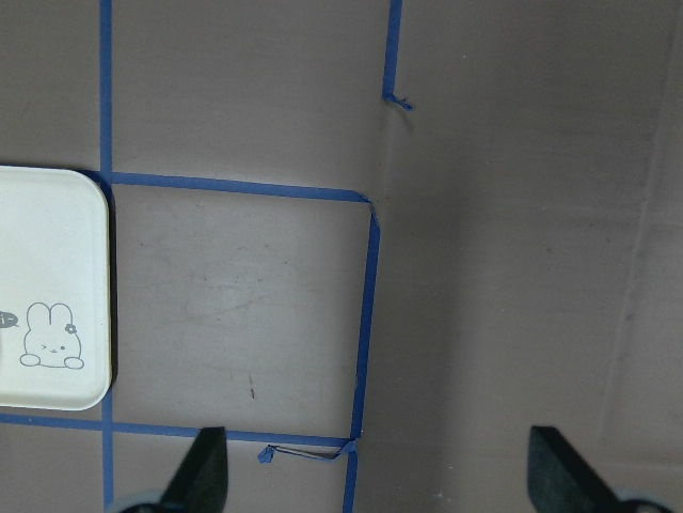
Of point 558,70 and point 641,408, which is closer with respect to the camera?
point 558,70

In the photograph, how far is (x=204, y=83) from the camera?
423 millimetres

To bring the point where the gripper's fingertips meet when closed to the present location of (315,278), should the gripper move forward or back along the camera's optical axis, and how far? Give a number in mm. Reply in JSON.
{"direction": "forward", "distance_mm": 295}

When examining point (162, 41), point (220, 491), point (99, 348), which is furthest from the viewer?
point (99, 348)

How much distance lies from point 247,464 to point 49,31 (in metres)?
0.429

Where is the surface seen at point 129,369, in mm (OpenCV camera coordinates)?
(-204, 105, 470)

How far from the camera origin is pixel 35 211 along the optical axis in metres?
0.440

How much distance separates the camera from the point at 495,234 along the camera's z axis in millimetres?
448

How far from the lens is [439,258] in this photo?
17.79 inches

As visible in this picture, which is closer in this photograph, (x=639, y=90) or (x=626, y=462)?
(x=639, y=90)

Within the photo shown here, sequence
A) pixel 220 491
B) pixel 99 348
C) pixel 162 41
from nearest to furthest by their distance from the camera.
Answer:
1. pixel 220 491
2. pixel 162 41
3. pixel 99 348

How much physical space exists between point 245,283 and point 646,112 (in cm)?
38.5

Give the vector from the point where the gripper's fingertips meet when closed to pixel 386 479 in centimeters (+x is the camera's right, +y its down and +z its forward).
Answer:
(3.0, 16.2, 33.3)

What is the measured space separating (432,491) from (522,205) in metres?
0.294

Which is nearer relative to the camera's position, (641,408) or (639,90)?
(639,90)

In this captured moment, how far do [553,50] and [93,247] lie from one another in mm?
437

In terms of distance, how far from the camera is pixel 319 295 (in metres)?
0.458

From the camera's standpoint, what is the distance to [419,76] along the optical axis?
1.386 feet

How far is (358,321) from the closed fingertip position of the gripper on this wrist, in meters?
0.302

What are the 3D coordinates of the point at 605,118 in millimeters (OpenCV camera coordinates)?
(227, -122, 430)

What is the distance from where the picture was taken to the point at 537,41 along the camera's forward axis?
1.371ft

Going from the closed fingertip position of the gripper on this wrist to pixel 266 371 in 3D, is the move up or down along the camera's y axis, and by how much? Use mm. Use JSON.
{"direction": "down", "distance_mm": 50}

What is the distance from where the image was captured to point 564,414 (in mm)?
482

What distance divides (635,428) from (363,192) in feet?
1.161

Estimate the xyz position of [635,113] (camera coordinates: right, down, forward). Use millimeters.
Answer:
(253, -126, 430)

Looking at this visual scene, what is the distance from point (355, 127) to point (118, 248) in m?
0.239

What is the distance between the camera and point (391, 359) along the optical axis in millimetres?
470
